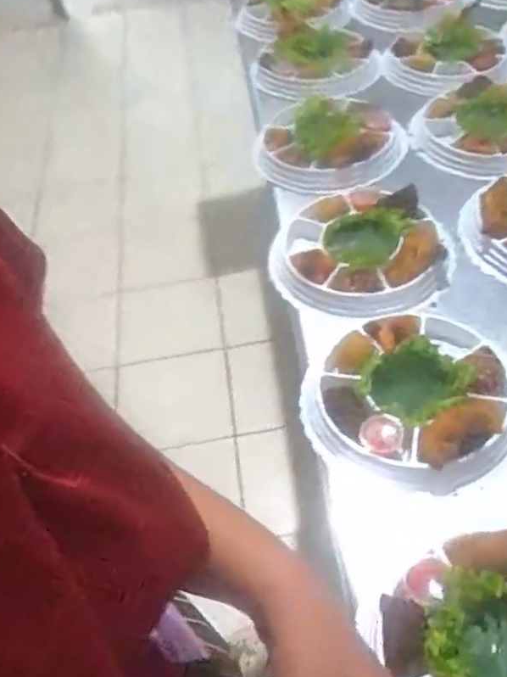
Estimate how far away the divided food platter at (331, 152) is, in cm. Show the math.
Opposite edges: (254, 158), (405, 132)
Real span: about 22.6 cm
Span in the image = sqrt((405 - 254)^2 + (158 - 132)^2) = 153 px
Focal length: about 650 px
Distance = focal length * real span / span in the image = 650 * 22.6 / 153 = 96.0 cm
